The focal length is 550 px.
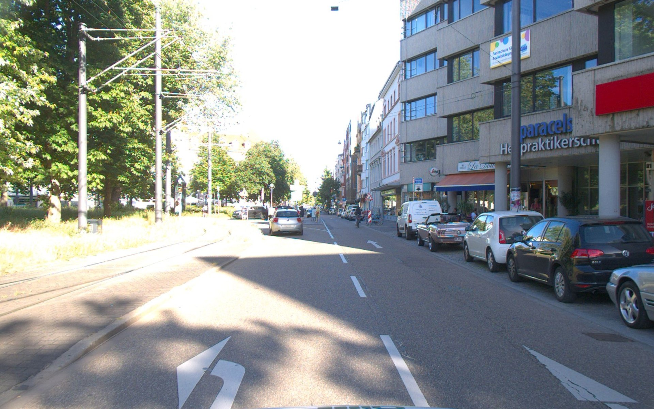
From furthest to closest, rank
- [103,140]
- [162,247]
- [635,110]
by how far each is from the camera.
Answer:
[103,140], [162,247], [635,110]

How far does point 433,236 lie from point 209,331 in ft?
47.8

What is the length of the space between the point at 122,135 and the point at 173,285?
20.9 m

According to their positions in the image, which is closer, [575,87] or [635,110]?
[635,110]

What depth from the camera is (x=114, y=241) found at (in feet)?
62.9

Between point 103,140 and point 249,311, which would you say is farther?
point 103,140

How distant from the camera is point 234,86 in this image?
50.9 m

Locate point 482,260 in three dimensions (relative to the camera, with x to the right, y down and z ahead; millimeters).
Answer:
(4476, 1678, 16407)

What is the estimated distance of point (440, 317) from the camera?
7.96 metres

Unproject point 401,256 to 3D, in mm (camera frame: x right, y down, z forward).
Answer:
(2235, 1694, 17790)

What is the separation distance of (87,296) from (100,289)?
0.78 m

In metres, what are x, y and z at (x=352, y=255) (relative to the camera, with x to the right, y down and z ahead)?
(0.65, 1.67, 17.60)

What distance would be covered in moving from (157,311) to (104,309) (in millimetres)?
733

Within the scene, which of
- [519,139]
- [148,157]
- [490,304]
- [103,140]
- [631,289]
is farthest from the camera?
[148,157]

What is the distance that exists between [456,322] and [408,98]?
4818cm

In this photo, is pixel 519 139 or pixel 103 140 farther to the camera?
pixel 103 140

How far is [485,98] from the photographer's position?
114 ft

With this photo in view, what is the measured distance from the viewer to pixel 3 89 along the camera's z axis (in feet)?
39.3

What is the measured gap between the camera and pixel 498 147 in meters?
27.3

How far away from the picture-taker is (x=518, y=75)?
22.9m

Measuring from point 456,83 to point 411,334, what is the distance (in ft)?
107

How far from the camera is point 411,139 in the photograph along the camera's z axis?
176ft

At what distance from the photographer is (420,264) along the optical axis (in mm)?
15276
